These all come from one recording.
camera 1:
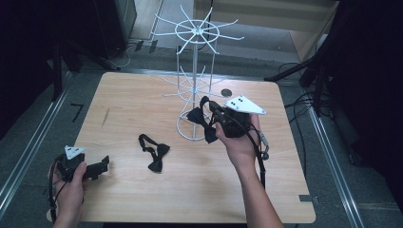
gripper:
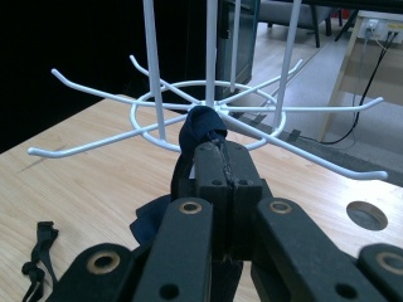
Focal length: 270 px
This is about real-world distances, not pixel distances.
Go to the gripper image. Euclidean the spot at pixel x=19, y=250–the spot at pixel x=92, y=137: 23.2 centimeters
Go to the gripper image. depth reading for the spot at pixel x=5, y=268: 30.2 centimeters
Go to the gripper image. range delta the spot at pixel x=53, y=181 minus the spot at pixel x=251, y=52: -151.8 centimeters
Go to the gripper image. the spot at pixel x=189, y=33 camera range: 127.3 centimeters
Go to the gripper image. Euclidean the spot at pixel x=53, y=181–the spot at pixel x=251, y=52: 178.5 centimeters
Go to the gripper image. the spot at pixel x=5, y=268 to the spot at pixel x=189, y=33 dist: 119.8 centimeters
